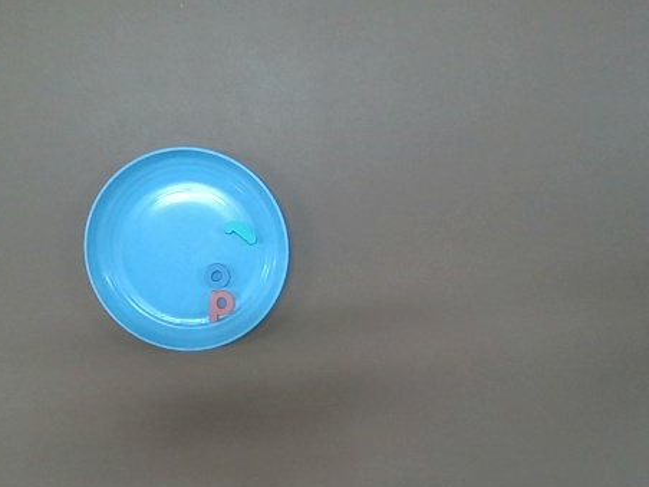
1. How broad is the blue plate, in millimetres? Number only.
196
